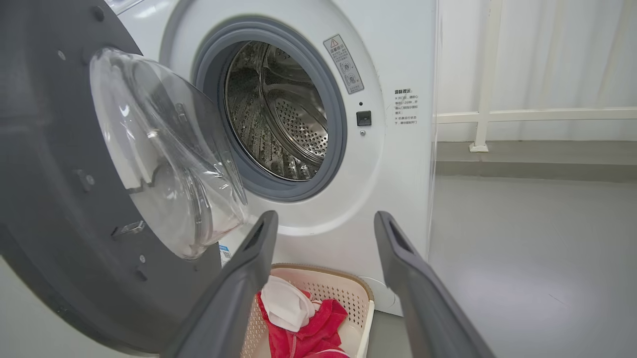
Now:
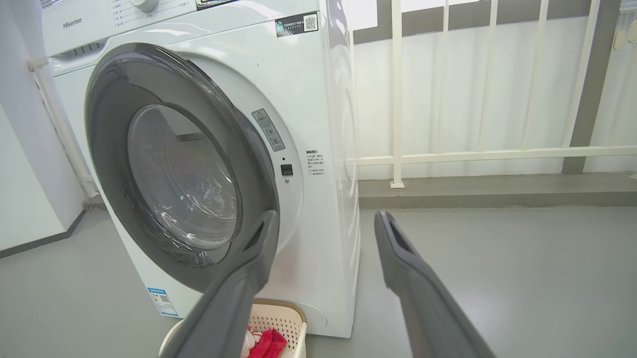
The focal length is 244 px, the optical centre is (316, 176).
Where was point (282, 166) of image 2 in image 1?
[359, 114]
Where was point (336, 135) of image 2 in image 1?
[438, 69]
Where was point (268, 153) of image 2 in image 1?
[340, 97]
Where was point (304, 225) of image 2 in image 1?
[381, 190]
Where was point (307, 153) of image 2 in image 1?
[396, 93]
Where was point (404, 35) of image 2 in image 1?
out of view
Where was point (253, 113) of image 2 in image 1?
[325, 42]
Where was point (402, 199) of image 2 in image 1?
[485, 165]
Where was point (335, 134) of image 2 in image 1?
[437, 67]
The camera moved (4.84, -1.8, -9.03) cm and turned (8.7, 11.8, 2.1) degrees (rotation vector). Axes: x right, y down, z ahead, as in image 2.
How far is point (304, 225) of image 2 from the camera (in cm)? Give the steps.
In image 1: (381, 190)
Lens distortion: small
Corrected for the turn = (381, 190) rotated by (-8.7, -11.8, -2.1) degrees = (331, 225)
Disparity in x = 331 - 304 = 27 px
Pixels from centre = 331 - 316 = 15 px
Depth = (focal length × move right - pixels from centre × move ahead) / disparity = (244 × 4.84 - 15 × (-9.03)) / 27 = (1180.96 - (-135.45)) / 27 = 1316.41 / 27 = 48.8 cm
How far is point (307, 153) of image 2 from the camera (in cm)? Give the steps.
In image 1: (396, 93)
Lens distortion: small
Corrected for the turn = (396, 93) rotated by (-8.7, -11.8, -2.1) degrees = (339, 134)
Disparity in x = 339 - 307 = 32 px
Pixels from centre = 339 - 316 = 23 px
Depth = (focal length × move right - pixels from centre × move ahead) / disparity = (244 × 4.84 - 23 × (-9.03)) / 32 = (1180.96 - (-207.69)) / 32 = 1388.65 / 32 = 43.4 cm
